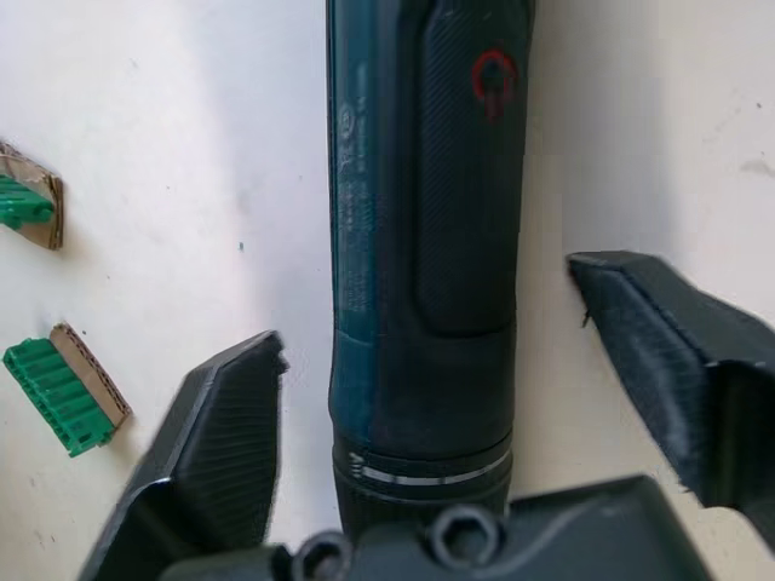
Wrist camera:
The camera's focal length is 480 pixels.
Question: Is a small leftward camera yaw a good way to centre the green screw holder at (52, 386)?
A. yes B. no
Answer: A

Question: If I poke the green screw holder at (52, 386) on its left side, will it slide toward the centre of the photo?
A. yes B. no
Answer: A

